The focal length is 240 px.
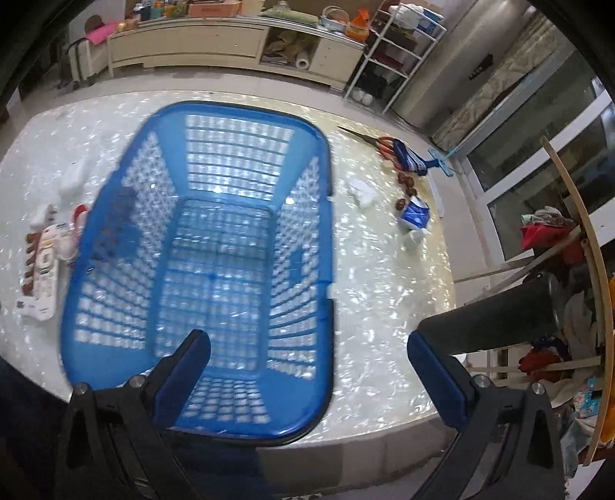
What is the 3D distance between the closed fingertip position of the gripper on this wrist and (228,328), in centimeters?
14.2

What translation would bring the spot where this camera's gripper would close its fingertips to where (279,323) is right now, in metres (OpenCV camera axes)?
(-0.031, 0.025, 0.099)

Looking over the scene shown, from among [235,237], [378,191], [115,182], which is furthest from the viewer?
[378,191]

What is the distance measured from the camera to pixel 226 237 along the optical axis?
0.27 m

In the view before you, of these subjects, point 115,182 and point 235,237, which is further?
point 235,237

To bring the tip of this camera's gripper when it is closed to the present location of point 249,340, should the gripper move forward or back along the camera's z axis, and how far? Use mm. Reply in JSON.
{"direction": "forward", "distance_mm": 111}

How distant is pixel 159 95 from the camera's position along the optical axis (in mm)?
331

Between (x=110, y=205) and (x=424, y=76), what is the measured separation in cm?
182.0

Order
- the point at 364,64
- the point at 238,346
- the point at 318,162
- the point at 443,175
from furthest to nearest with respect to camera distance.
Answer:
the point at 443,175
the point at 364,64
the point at 238,346
the point at 318,162

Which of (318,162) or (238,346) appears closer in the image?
(318,162)

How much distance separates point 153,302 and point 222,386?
11.5cm

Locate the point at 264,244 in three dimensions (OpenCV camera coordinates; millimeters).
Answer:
(-54, -22, 284)

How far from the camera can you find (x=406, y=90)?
4.134ft

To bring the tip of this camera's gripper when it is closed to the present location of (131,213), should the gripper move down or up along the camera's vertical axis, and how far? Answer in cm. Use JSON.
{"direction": "up", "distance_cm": 7.9}

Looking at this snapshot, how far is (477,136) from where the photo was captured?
129.2 cm

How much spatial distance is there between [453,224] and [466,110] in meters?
0.89

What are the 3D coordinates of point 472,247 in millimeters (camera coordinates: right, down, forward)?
(1023, -94, 1219)

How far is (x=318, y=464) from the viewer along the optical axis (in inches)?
22.28

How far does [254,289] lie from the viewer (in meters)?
0.26

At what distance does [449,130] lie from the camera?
132.7 cm

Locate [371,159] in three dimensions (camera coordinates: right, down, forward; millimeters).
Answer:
(123, -201, 420)

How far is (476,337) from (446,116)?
1833mm

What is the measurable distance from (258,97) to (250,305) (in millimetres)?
419

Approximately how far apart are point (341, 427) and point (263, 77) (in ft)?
5.63

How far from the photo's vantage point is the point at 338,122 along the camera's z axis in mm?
436

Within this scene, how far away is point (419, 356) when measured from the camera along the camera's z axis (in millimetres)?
92

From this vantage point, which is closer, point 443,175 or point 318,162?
point 318,162
